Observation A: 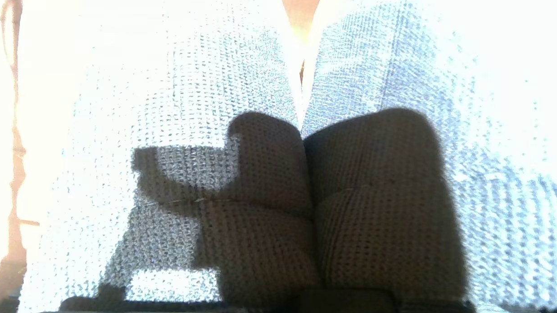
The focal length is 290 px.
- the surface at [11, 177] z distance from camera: 47.2 centimetres
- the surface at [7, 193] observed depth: 47.4 centimetres
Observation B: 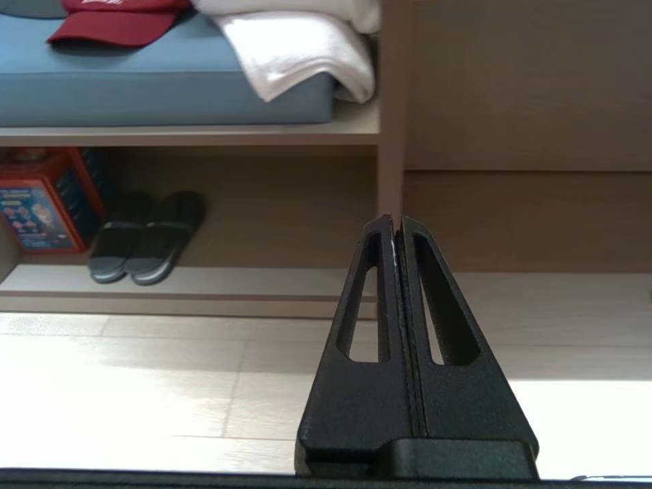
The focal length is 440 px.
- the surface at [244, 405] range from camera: 79.8 centimetres
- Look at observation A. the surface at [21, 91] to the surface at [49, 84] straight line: 4.4 centimetres
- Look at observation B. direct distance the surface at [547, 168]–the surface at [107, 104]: 108.4 centimetres
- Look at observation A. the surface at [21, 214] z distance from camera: 47.8 centimetres
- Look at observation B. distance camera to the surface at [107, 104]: 65.5 centimetres
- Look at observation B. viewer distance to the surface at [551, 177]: 117.9 centimetres
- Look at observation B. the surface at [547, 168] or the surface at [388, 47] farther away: the surface at [547, 168]
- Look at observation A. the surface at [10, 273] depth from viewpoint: 48.8 centimetres
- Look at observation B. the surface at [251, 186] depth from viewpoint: 113.9 centimetres
